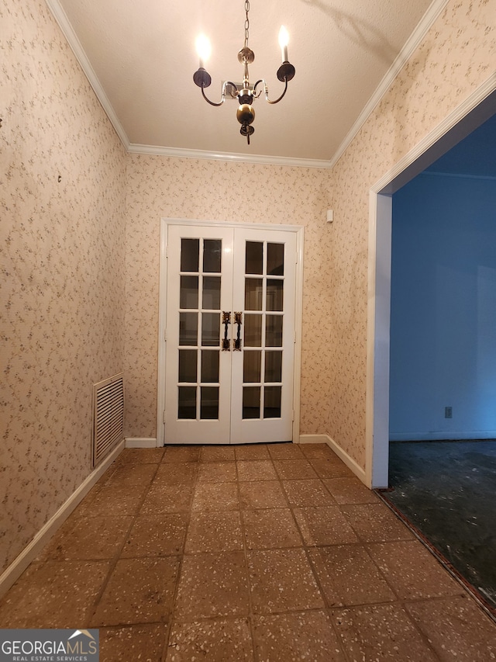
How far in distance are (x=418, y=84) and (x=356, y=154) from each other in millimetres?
716

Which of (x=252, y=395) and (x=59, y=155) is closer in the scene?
(x=59, y=155)

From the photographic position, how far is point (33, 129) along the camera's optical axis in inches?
50.8

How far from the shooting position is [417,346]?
2.82 m

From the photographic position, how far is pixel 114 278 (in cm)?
228

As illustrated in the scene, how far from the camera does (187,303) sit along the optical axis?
103 inches

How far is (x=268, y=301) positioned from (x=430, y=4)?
6.79 ft

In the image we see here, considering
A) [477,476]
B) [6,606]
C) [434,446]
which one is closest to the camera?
[6,606]

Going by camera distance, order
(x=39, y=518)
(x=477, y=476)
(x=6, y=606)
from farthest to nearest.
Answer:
(x=477, y=476) → (x=39, y=518) → (x=6, y=606)

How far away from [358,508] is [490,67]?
239 centimetres

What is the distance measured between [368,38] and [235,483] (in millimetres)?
3038

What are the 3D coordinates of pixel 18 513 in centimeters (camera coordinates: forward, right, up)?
(122, -108, -86)

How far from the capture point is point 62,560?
1.29 m

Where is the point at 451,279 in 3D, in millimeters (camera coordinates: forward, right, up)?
(2818, 2220, 567)

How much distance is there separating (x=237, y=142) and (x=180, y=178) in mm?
640

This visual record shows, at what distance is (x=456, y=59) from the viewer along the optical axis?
4.12ft

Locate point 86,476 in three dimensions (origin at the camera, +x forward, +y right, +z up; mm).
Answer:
(1828, -1144, -1026)

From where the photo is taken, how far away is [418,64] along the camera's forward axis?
1500 mm

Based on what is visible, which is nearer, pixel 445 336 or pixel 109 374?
pixel 109 374

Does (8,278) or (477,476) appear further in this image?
(477,476)

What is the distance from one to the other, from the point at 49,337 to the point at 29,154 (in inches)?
36.2

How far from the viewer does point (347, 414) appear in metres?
2.30

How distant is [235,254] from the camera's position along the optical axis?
8.54ft
